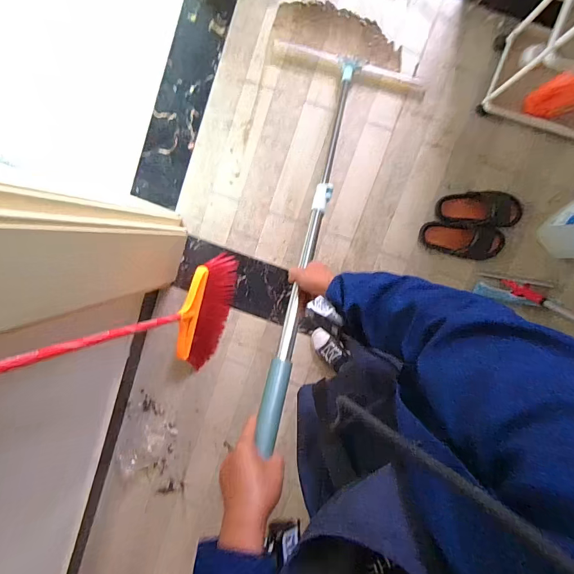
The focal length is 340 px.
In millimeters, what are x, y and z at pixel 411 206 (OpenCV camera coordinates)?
(399, -259, 1102)

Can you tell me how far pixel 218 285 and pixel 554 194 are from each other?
1.10m

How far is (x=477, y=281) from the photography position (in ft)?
3.52

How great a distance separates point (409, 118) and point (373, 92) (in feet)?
0.45

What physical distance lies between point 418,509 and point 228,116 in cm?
115.8

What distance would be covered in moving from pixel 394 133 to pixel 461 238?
387 millimetres

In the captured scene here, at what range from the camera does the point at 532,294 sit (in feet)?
3.29

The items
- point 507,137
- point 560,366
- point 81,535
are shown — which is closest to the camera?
point 560,366

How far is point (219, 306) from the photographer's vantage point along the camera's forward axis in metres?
1.18

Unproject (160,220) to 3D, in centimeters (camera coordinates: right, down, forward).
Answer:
(-39.0, -20.6, 105.9)

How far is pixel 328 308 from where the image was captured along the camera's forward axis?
461 millimetres

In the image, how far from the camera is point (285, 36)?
1.05 m

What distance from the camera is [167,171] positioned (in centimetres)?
114.8

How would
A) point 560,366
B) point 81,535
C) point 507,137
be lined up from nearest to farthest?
point 560,366, point 507,137, point 81,535

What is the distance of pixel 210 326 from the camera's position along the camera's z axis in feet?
3.90

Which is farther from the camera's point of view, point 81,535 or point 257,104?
point 81,535

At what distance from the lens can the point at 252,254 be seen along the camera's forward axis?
45.18 inches

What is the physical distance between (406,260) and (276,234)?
43.3cm

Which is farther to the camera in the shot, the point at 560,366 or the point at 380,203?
the point at 380,203

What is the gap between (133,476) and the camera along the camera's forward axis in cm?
128.2

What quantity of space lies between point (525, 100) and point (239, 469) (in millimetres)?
1175

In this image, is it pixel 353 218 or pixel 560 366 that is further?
pixel 353 218

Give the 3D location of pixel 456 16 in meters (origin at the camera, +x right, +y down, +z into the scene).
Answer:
(0.490, -0.783, 0.994)
